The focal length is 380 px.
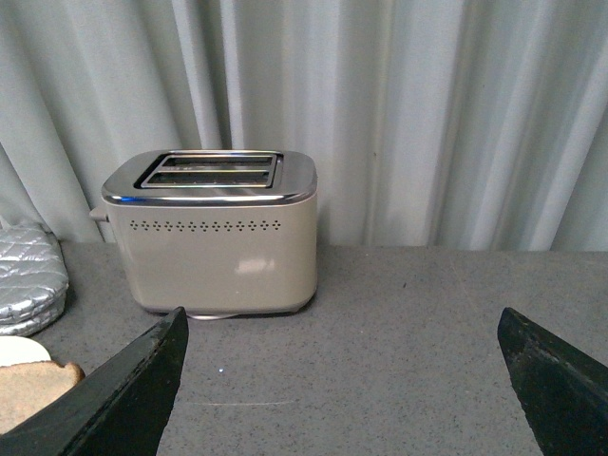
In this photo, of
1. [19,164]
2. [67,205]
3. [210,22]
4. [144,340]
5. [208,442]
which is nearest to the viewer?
[144,340]

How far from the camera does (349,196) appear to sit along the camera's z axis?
639 millimetres

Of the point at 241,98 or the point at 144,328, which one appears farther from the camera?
the point at 241,98

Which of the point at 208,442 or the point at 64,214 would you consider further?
the point at 64,214

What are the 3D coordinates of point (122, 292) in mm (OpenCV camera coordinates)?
(-269, 88, 556)

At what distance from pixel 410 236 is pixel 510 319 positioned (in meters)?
0.584

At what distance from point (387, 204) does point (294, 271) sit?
271mm

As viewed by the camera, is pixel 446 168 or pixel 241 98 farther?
pixel 446 168

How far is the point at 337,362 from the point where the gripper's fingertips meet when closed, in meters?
0.366

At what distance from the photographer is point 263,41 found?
54.2 centimetres

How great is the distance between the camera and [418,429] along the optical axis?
1.210 ft

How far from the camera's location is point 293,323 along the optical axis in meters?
0.498

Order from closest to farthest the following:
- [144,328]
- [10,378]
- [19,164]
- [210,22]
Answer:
[10,378]
[144,328]
[210,22]
[19,164]

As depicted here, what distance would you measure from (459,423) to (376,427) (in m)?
0.083

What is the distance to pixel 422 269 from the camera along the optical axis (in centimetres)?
60.5

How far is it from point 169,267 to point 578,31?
2.010 ft

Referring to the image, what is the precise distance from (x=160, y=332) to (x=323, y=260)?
546 millimetres

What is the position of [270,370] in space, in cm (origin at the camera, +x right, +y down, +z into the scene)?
(-3.9, 15.8, 43.3)

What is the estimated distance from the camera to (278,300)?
484 mm

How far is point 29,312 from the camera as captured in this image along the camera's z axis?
1.537 ft

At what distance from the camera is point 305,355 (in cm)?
45.1

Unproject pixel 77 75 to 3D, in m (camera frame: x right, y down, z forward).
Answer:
(-0.340, -0.235, 0.560)

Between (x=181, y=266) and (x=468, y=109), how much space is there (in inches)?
18.83

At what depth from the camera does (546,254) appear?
2.111ft

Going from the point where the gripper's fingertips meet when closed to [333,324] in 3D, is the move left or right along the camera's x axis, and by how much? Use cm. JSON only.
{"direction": "right", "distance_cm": 3.1}

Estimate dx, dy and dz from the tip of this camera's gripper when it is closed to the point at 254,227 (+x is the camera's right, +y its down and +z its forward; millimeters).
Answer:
(-64, -28, 325)

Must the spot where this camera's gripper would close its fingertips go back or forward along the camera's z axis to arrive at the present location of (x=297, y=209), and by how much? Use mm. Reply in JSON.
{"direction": "forward", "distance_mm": 323}
